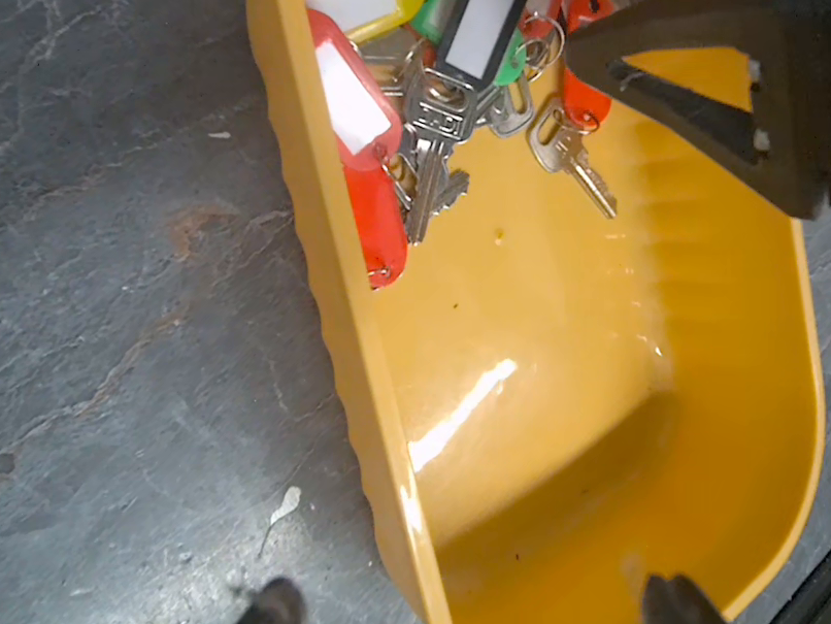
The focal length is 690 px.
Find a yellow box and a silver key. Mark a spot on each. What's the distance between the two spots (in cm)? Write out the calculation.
Yellow box: at (580, 386), depth ≈ 26.9 cm
Silver key: at (554, 137), depth ≈ 25.7 cm
Gap in the image plane ≈ 9.0 cm
Depth gap = 26.9 − 25.7 = 1.2 cm
Straight-line distance = √(gap in the image plane² + depth gap²) = √(9.0² + 1.2²) = 9.1 cm
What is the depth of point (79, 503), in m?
0.180
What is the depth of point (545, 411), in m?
0.260
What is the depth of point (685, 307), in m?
0.277
